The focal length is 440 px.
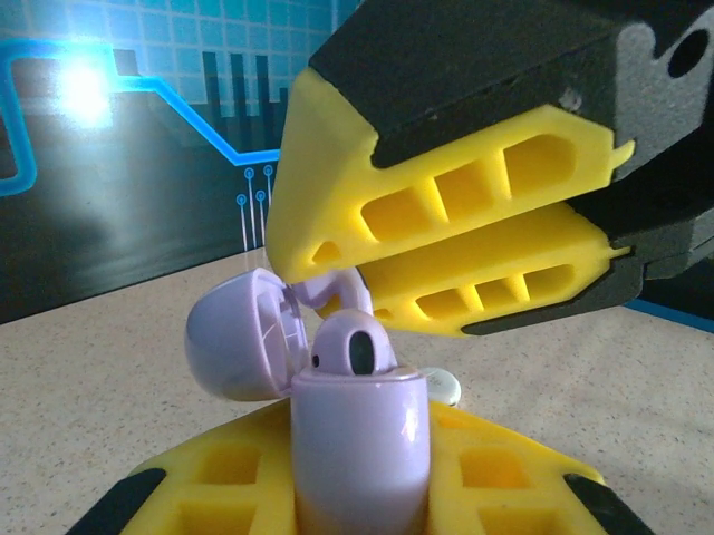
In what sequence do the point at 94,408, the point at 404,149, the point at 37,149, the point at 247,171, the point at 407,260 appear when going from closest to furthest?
1. the point at 404,149
2. the point at 407,260
3. the point at 94,408
4. the point at 37,149
5. the point at 247,171

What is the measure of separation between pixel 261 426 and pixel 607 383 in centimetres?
43.9

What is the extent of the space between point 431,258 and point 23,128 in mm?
539

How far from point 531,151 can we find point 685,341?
0.555m

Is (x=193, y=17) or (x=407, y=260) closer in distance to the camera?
(x=407, y=260)

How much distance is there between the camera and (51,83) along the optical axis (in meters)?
0.465

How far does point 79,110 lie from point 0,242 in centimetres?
16.9

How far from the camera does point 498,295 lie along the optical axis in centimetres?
9.5

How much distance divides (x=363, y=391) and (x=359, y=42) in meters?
0.061

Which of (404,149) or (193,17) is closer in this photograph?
(404,149)

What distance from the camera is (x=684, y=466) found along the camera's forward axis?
327 millimetres

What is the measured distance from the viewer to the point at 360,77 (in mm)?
72

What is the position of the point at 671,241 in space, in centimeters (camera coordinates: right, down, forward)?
(5.9, -0.5, 8.0)

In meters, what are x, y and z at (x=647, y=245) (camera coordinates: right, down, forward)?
(0.055, -0.004, 0.081)

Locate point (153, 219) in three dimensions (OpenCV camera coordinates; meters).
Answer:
(-0.276, -0.065, 0.587)

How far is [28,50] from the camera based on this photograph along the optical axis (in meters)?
0.444

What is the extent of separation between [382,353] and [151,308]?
0.532 metres

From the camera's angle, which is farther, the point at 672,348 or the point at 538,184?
the point at 672,348

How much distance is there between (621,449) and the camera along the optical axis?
1.117 ft

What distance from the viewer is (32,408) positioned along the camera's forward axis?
36.5cm

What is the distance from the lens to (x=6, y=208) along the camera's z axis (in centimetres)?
46.4

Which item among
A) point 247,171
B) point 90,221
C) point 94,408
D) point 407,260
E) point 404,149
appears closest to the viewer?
point 404,149

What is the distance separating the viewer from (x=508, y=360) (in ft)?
1.476
